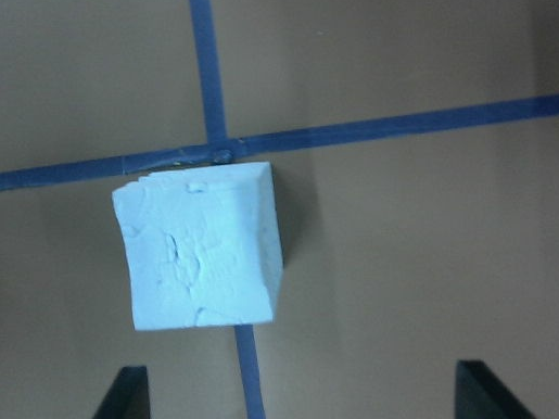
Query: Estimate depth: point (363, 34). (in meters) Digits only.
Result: 0.23
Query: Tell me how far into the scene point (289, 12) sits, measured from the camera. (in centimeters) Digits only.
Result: 23
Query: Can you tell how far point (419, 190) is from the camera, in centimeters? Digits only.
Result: 25
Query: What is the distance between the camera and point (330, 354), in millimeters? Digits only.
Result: 272
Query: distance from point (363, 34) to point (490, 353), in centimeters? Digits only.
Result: 18
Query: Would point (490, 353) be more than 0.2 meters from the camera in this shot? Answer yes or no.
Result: Yes
